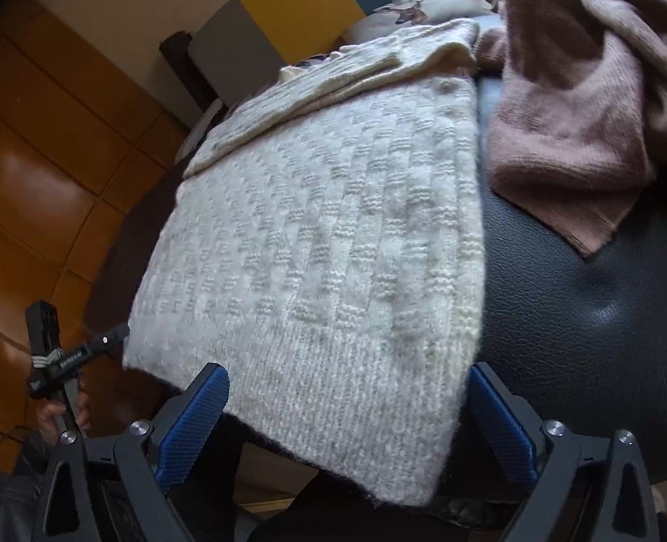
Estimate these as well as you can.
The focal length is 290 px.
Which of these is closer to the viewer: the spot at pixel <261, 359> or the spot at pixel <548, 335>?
The spot at pixel <548, 335>.
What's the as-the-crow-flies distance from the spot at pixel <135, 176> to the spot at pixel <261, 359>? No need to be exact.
Roughly 158 cm.
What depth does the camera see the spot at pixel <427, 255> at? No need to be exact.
Roughly 15 cm.
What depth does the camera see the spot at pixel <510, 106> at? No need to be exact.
Roughly 16 cm.
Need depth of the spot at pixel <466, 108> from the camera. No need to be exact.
Roughly 18 cm.
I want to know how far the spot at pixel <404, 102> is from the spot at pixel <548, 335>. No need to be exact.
Roughly 23 cm.
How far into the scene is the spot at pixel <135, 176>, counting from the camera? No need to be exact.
Roughly 124 cm.
